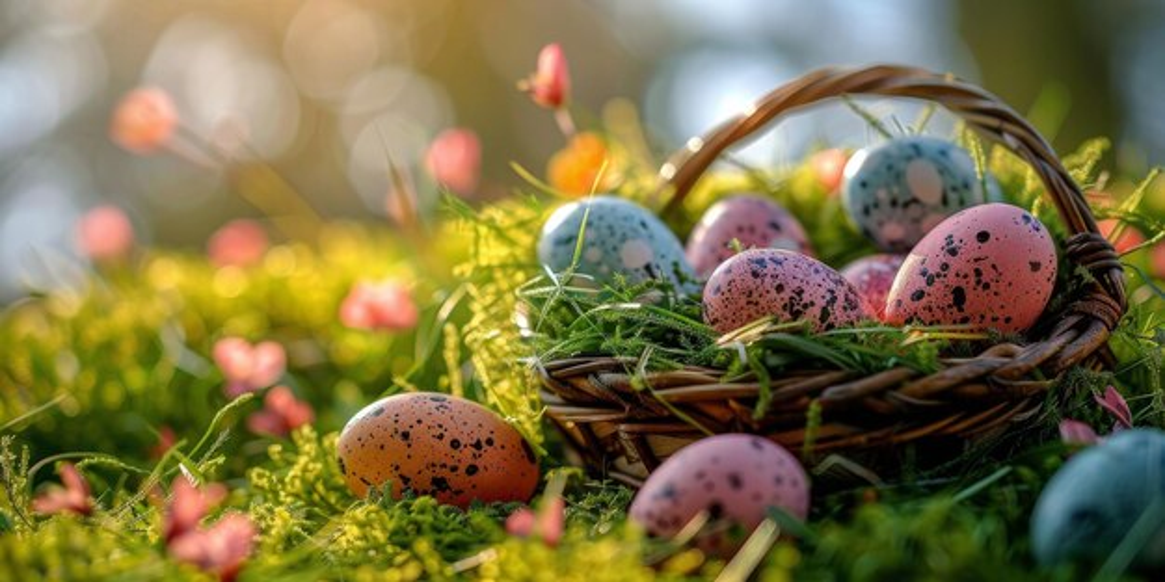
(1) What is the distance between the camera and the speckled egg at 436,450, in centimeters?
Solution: ~52.2 centimeters.
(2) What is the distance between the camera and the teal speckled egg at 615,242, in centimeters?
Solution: ~57.6 centimeters.
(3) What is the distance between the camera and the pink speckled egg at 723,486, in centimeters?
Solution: ~43.9 centimeters.
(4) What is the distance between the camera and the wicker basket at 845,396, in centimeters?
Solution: ~45.9 centimeters.
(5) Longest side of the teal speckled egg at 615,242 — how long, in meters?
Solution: ~0.051 meters.
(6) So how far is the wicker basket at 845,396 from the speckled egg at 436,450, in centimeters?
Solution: ~13.1 centimeters.
